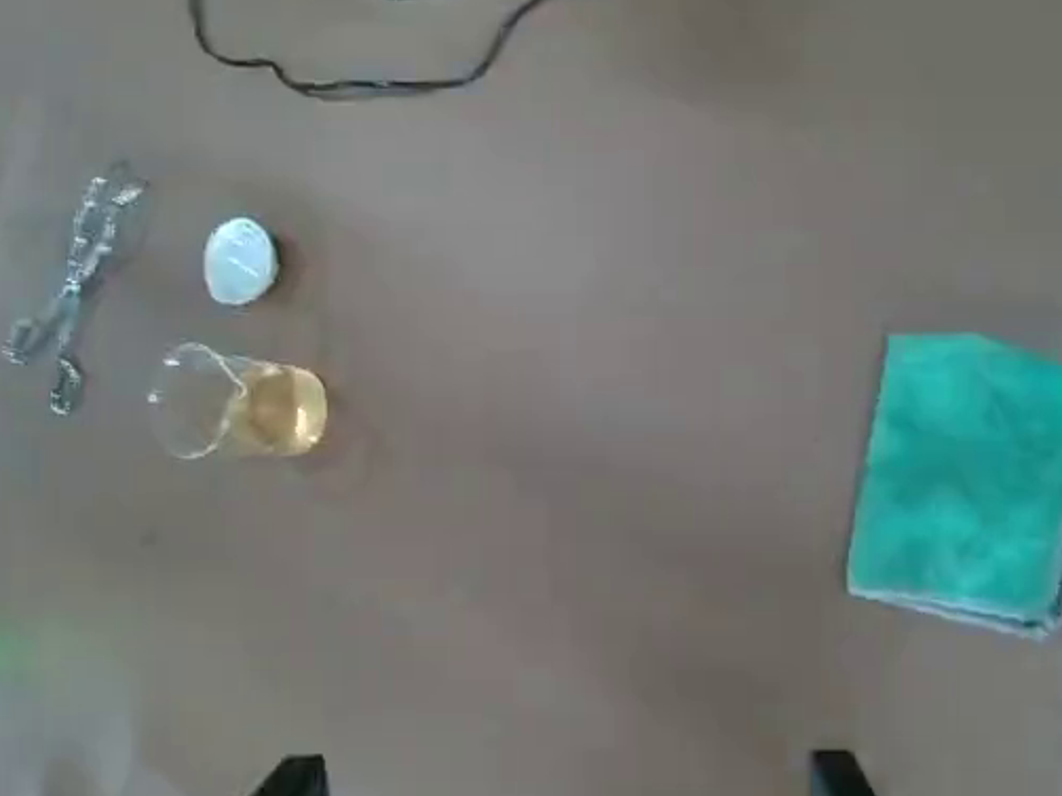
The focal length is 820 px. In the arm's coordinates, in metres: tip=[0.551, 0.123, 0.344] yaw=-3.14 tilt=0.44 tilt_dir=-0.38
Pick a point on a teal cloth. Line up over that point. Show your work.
Teal cloth: at (991, 444)
Spot straight below the gripper: (849, 586)
Gap right in the picture ≈ 0.076 m
Gap up in the picture ≈ 0.078 m
Picture right, in the arm's axes = (cos(yaw), sin(yaw)) = (cos(-3.14), sin(-3.14)) = (-1.000, -0.002)
Picture up, in the arm's axes = (-sin(yaw), cos(yaw)) = (0.002, -1.000)
Move = gap right · picture right + gap up · picture up = 0.076 · (-1.000, -0.002) + 0.078 · (0.002, -1.000) = (-0.076, -0.078) m
Goal = tip + move = (0.551, 0.123) + (-0.076, -0.078) = (0.475, 0.045) m
Length of the move = √((-0.076)² + (-0.078)²) = 0.109 m
Already lined up (within 0.02 m)? 0.109 ≥ 0.02, so no
